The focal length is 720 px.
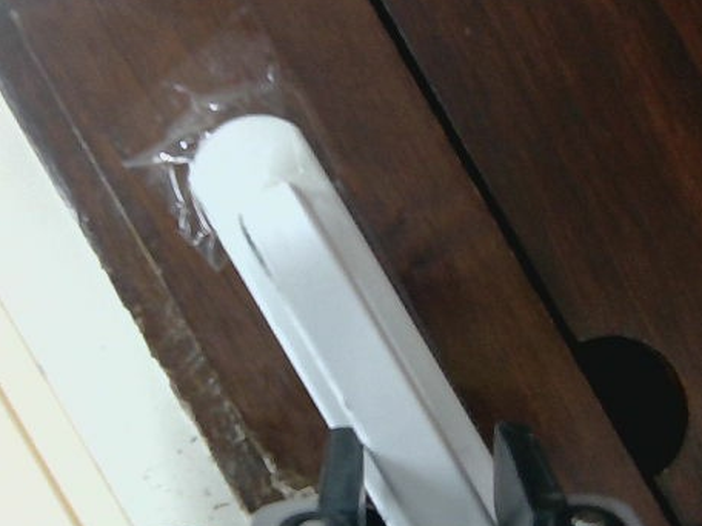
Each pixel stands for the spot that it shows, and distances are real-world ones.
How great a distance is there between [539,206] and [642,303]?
0.036 m

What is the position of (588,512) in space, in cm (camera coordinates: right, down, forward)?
(3.6, 3.8, 10.9)

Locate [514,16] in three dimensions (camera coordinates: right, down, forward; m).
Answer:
(0.042, -0.063, 0.184)

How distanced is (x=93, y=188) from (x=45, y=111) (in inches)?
0.88

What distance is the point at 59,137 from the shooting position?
0.597 feet

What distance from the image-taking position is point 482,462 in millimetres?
155

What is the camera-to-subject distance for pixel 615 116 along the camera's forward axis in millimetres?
183

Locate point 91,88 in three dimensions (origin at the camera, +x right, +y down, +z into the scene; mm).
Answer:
(-64, -43, 182)

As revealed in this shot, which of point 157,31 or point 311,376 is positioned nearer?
point 311,376

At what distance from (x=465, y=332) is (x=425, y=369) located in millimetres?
29

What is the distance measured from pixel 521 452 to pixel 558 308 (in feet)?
0.192

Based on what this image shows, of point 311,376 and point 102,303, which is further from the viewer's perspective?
point 102,303

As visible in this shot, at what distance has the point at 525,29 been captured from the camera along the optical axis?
18.4cm

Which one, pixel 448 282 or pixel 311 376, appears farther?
pixel 448 282

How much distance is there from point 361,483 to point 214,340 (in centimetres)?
6.9

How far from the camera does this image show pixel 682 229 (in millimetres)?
182

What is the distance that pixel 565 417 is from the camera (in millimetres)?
181

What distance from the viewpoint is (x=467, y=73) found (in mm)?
184

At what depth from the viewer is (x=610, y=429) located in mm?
181

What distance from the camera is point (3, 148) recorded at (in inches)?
7.29
